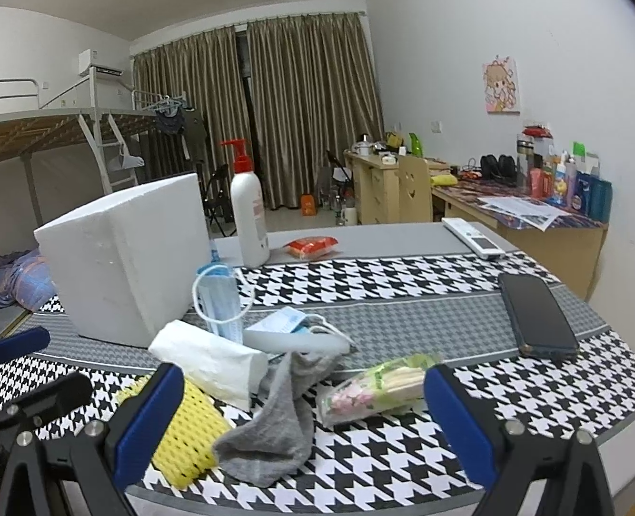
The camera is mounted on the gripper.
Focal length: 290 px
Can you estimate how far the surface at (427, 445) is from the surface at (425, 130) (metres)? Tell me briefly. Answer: Looks like 2.61 m.
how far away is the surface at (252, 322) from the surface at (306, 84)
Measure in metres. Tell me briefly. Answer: About 3.86 m, straight-line.
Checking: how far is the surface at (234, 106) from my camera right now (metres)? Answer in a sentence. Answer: Its depth is about 3.43 m.
